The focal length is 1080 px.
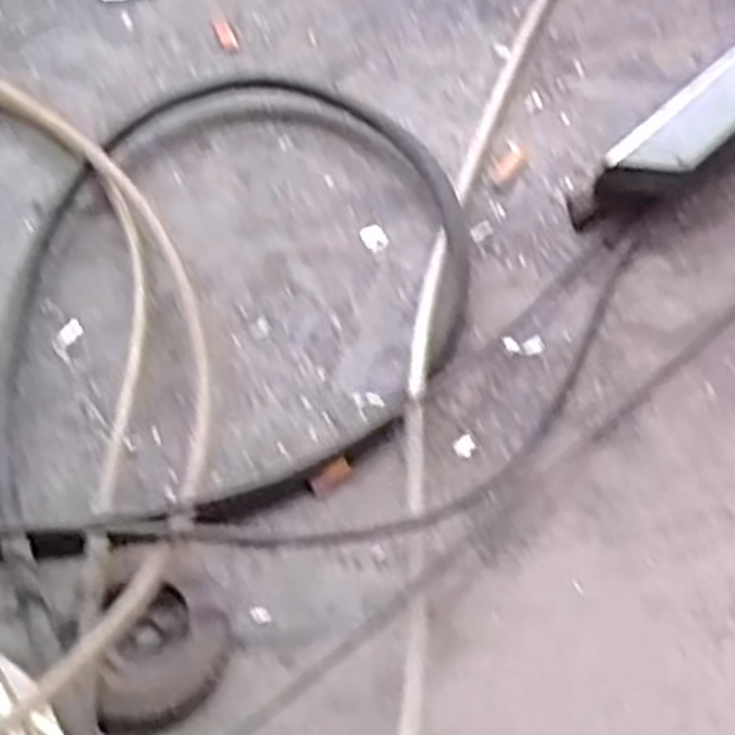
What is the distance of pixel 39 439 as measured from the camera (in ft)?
2.243

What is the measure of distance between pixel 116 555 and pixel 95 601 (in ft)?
0.092

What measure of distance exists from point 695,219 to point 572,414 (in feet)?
0.559

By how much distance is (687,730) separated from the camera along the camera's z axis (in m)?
0.576

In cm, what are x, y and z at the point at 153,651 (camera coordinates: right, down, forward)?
(-11.8, 15.7, 60.9)

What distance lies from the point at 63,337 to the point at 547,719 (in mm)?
384

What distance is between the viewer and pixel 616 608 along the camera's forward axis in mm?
603

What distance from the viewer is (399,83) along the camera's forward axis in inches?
31.51

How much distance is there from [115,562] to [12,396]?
0.143 meters

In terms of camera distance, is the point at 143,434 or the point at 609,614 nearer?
the point at 609,614

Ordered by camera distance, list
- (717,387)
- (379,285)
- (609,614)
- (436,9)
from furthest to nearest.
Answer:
1. (436,9)
2. (379,285)
3. (717,387)
4. (609,614)

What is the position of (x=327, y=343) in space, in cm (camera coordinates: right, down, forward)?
(-2.6, -1.5, 70.1)

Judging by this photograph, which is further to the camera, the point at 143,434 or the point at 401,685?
the point at 143,434

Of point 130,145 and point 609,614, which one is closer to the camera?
point 609,614

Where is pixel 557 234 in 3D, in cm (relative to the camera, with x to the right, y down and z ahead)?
(12.8, -8.9, 71.8)

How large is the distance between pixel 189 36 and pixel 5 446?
34.7 cm

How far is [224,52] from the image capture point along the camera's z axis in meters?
0.811

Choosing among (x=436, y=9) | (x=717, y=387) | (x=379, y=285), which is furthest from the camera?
(x=436, y=9)

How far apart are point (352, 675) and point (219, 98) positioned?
0.424 m

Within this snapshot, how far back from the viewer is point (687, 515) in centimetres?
62.0

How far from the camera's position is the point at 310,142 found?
0.784 metres

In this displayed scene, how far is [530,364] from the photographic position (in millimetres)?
678

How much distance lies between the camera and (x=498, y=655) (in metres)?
0.595
